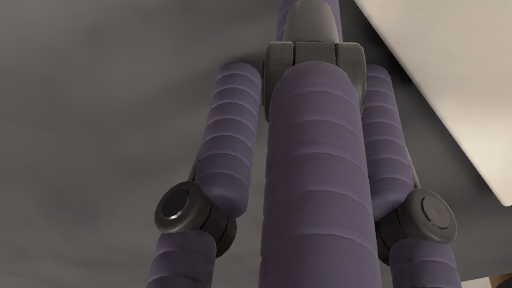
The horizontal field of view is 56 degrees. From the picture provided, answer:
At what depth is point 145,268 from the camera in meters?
0.24

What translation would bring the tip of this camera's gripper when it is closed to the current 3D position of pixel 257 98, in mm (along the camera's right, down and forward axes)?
(-12, 5, 8)

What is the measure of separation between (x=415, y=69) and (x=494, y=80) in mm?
22

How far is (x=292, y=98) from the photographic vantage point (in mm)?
69

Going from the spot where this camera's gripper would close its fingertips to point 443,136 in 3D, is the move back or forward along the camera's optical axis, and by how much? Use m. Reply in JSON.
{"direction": "forward", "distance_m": 0.031}

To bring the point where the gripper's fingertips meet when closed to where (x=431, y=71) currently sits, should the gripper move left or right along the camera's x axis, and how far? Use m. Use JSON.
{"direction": "right", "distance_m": 0.035}

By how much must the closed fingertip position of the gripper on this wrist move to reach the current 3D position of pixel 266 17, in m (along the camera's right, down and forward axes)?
(-0.010, -0.016, 0.002)

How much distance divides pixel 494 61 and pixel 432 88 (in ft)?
0.06

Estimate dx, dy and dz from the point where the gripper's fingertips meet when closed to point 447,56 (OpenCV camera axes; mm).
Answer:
(37, -5, -2)

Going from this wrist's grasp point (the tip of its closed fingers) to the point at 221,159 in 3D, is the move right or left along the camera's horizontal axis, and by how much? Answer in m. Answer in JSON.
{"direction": "left", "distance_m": 0.021}

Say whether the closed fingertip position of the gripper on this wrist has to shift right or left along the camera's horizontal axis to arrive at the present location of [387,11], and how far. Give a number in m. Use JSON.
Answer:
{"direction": "right", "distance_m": 0.019}

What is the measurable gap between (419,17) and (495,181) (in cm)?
7.4

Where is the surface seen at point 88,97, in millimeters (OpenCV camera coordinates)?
(-55, -15, 158)

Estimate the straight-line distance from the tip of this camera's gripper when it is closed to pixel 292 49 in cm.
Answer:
5.2

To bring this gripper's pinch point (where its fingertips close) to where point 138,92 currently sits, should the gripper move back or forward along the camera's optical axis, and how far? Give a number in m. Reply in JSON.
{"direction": "forward", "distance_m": 0.026}

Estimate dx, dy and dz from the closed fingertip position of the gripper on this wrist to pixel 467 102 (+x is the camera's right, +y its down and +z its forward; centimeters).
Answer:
(4.8, 0.6, 0.9)

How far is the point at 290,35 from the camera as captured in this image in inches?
3.52

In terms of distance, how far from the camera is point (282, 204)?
57 millimetres

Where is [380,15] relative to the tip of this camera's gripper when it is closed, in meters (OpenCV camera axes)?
(0.018, -0.013, -0.010)

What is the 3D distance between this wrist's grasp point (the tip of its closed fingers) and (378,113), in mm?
22
